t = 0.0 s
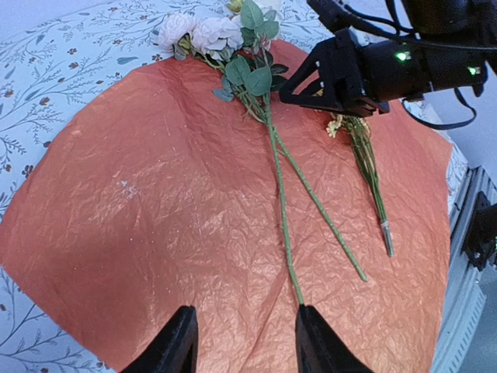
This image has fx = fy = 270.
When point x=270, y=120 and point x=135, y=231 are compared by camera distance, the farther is point x=270, y=120.
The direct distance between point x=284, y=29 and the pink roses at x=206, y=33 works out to 235 mm.
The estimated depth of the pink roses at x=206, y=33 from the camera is 316 mm.
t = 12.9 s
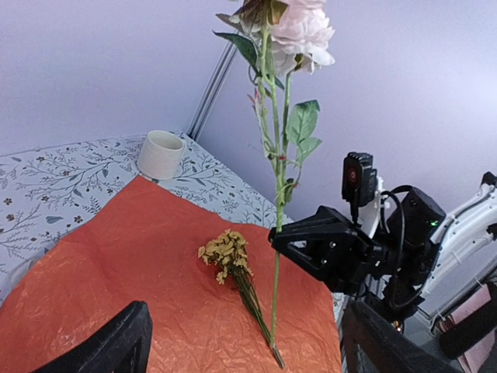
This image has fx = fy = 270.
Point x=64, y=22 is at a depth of 349 mm.
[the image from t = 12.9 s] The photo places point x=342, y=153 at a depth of 688 mm.
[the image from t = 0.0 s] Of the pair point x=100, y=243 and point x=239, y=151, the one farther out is point x=239, y=151.
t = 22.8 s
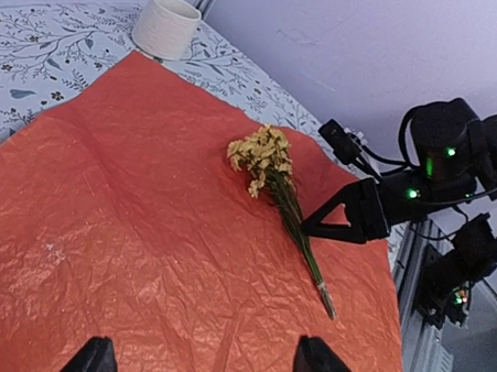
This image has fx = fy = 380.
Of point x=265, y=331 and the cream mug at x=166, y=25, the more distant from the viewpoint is the cream mug at x=166, y=25.
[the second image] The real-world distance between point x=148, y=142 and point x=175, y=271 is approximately 293 mm.
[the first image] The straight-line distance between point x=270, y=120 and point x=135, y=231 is 200 mm.
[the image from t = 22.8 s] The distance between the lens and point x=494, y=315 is 676 mm.
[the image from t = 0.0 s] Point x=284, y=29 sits 475 mm from the camera.
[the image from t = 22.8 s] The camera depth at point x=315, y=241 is 495 mm.
